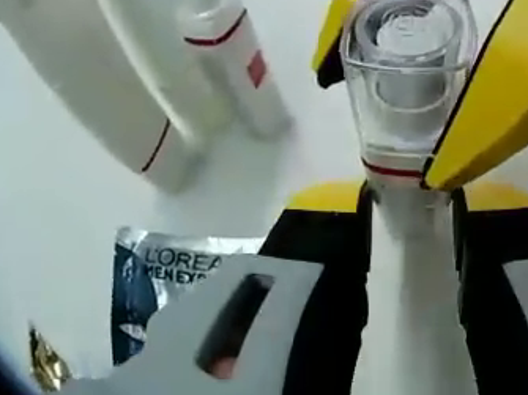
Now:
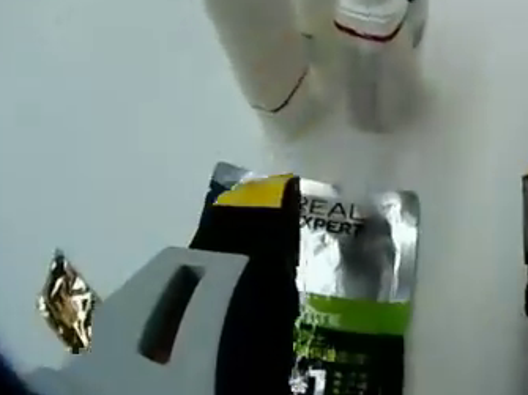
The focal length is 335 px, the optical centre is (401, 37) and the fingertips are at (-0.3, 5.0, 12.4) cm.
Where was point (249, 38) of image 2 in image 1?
[98, 105]
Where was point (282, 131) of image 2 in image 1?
[164, 186]
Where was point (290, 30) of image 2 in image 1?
[135, 87]
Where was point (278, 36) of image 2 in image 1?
[126, 96]
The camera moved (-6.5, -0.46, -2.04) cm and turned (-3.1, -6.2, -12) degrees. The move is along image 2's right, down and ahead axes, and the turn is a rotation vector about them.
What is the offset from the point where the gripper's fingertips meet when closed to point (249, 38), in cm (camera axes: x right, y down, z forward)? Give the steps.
Same point in image 1: (98, 105)
Lens distortion: too large to triangulate
Depth by eye ≈ 13.4 cm
Right of the camera ≈ -6.6 cm
Down from the camera ≈ 0.1 cm
From the fingertips = (right, down, depth) − fingertips = (-6.6, 0.1, 13.4) − (-0.3, 5.0, 12.4) = (-6.3, -4.9, 1.0) cm
Between the fingers? no
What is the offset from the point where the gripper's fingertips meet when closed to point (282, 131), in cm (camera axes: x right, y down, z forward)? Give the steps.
Same point in image 1: (164, 186)
Lens distortion: too large to triangulate
Depth by eye ≈ 18.6 cm
Right of the camera ≈ -7.1 cm
Down from the camera ≈ 5.6 cm
From the fingertips = (right, down, depth) − fingertips = (-7.1, 5.6, 18.6) − (-0.3, 5.0, 12.4) = (-6.8, 0.6, 6.2) cm
Between the fingers? no
